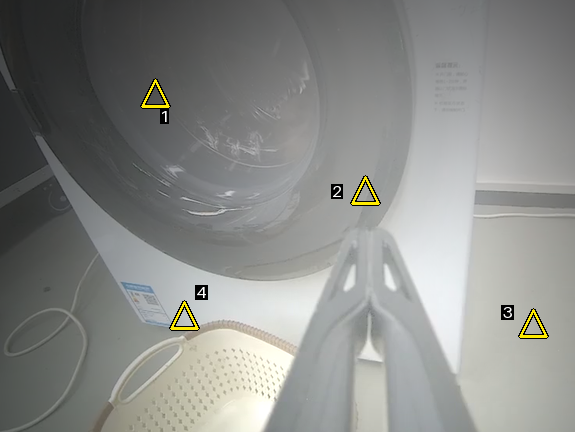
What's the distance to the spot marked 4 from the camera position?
about 747 mm
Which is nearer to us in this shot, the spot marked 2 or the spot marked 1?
the spot marked 2
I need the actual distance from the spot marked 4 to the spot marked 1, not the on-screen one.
about 404 mm
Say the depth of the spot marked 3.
about 629 mm
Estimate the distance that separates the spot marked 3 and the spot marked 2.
about 498 mm
